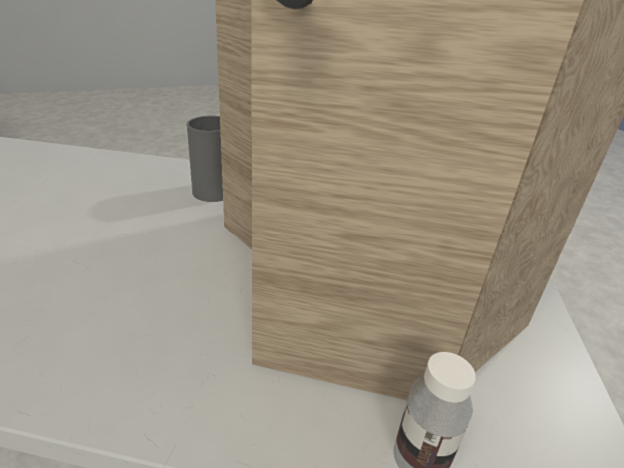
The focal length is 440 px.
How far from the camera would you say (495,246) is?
0.991 ft

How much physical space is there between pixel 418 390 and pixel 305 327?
0.340 feet

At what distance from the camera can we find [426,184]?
28.7cm

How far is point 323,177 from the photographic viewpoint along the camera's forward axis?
0.974 feet

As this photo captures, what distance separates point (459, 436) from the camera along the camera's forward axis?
12.38 inches

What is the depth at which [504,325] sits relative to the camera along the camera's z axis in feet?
1.400

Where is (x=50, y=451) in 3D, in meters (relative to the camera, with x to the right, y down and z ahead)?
(-0.211, 0.175, 0.350)

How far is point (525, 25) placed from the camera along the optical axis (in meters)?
0.230

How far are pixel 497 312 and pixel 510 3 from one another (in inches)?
9.93

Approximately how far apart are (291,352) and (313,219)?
0.142m

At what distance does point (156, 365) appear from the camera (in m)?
0.408

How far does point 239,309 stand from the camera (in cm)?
47.8

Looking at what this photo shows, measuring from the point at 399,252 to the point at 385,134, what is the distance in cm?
8.8

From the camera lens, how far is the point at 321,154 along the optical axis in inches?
11.35

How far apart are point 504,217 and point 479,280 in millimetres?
53

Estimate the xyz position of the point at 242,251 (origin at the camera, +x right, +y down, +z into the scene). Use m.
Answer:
(-0.090, 0.023, 0.564)

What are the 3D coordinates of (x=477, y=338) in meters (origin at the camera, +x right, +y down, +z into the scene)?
(0.138, 0.087, 0.387)

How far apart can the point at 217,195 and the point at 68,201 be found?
0.221 m
